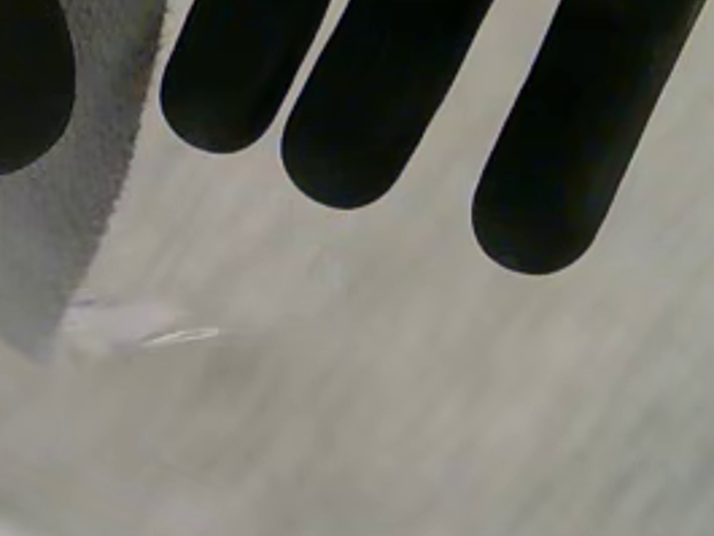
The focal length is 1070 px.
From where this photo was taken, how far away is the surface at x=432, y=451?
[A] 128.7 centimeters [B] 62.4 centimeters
[B] 62.4 centimeters

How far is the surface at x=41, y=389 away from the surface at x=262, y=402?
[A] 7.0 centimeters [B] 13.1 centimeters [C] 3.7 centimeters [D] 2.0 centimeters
[B] 13.1 centimeters

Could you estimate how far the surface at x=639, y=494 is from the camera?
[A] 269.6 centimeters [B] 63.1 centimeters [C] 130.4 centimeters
[B] 63.1 centimeters

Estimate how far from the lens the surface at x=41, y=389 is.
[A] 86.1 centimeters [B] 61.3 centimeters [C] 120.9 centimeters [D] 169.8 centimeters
[B] 61.3 centimeters

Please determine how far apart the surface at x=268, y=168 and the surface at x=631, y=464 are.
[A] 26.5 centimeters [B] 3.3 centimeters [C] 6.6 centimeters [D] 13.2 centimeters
[A] 26.5 centimeters

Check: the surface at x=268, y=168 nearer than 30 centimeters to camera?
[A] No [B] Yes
[A] No

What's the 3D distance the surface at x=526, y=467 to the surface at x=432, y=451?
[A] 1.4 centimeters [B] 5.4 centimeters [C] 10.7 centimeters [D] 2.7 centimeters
[B] 5.4 centimeters

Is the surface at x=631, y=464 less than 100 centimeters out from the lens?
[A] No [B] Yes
[B] Yes

